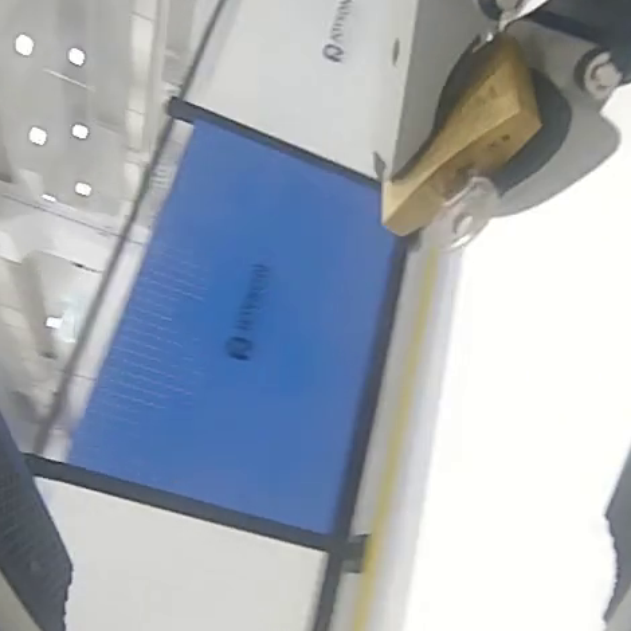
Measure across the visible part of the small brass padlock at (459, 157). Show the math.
Actual size ~ 4.8 cm
Opposite edges: (404, 236), (527, 63)
Apparent size = sqrt((527 - 404)**2 + (236 - 63)**2) = 212 px
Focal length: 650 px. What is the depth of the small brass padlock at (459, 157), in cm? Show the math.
Distance from the camera = focal length * actual size / apparent size = 650 * 4.8 / 212 = 14.7 cm
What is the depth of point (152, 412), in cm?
214.8
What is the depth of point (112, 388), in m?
2.128
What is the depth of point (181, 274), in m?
2.307
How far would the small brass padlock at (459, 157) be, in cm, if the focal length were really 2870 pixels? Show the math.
Distance from the camera = focal length * actual size / apparent size = 2870 * 4.8 / 212 = 65.0 cm
